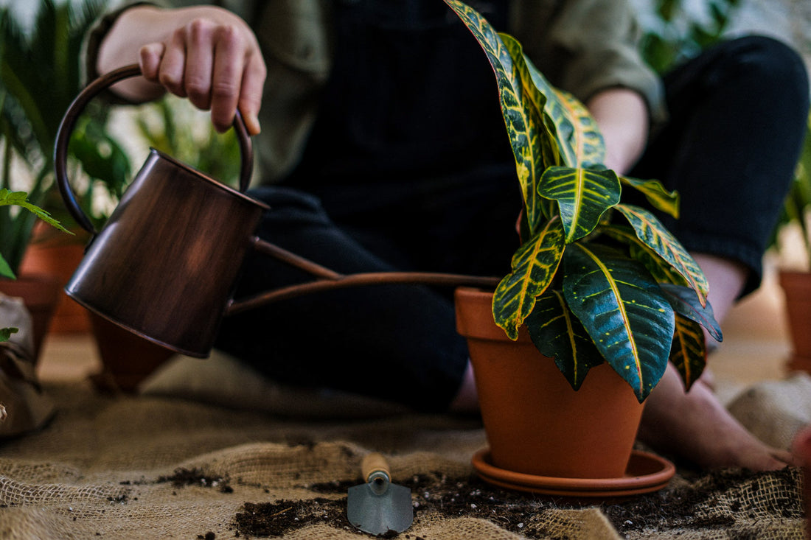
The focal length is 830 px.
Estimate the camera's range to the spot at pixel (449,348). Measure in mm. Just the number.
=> 960
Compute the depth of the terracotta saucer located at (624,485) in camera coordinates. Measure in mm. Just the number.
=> 704
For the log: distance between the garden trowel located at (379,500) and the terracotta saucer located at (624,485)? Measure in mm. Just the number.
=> 208
